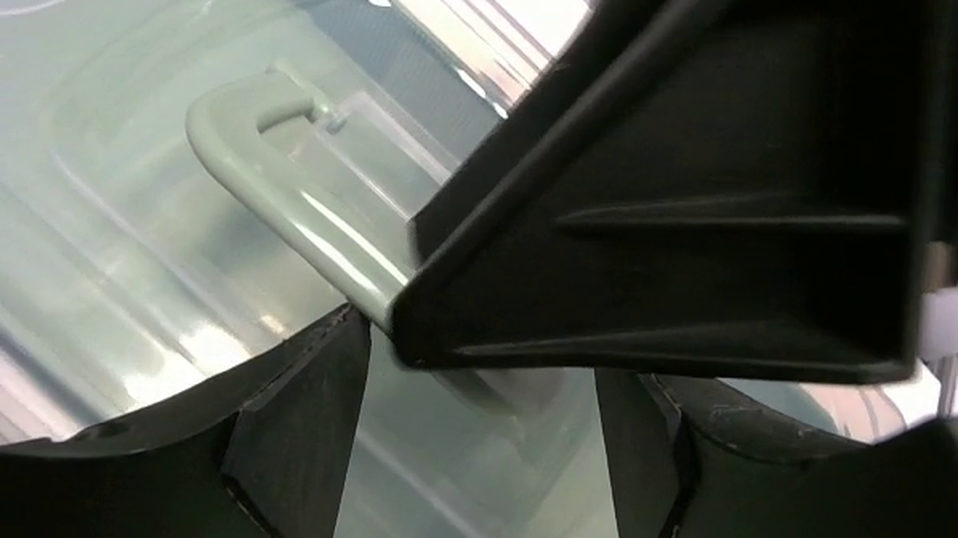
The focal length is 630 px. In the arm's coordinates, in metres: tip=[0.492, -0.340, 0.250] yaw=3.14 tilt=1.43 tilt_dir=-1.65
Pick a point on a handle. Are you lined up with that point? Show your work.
Handle: at (229, 119)
Spot straight below the gripper: (477, 320)
Gap right in the image ≈ -0.064 m
Gap up in the image ≈ 0.033 m
Image right, in the arm's axes = (cos(yaw), sin(yaw)) = (cos(3.14), sin(3.14)) = (-1.000, 0.002)
Image up, in the arm's axes = (-sin(yaw), cos(yaw)) = (-0.002, -1.000)
Move = gap right × image right + gap up × image up = -0.064 × (-1.000, 0.002) + 0.033 × (-0.002, -1.000) = (0.064, -0.033) m
New position = tip + move = (0.492, -0.340) + (0.064, -0.033) = (0.556, -0.373) m
Distance to move = √(0.064² + (-0.033)²) = 0.072 m
Lined up (within 0.02 m)? 0.072 ≥ 0.02, so no
